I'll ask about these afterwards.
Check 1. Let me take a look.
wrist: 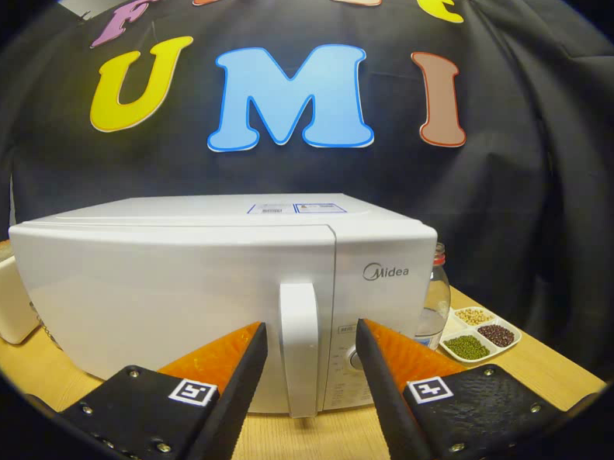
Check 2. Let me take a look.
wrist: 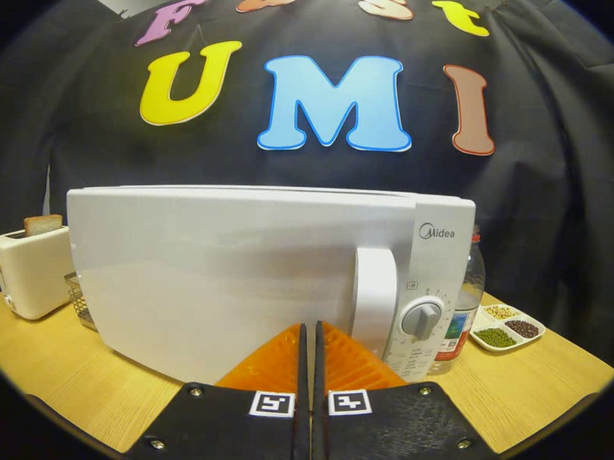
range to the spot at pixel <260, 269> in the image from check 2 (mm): 150
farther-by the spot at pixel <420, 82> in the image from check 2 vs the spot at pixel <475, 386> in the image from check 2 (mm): 281
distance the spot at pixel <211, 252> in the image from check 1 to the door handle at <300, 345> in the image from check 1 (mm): 80
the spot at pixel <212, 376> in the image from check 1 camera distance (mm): 86
